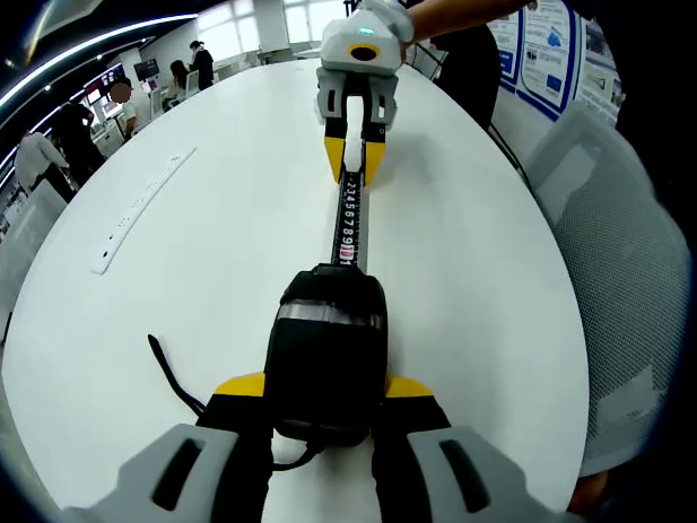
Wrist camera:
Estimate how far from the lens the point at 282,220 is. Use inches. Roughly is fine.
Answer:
approximately 9 inches
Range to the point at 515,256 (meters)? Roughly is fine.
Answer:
approximately 0.20 meters
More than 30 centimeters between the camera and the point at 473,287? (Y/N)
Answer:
N
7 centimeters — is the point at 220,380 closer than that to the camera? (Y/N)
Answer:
N
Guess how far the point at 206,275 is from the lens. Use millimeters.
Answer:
approximately 188 millimeters
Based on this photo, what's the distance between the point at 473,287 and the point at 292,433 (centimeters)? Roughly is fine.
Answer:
approximately 17 centimeters
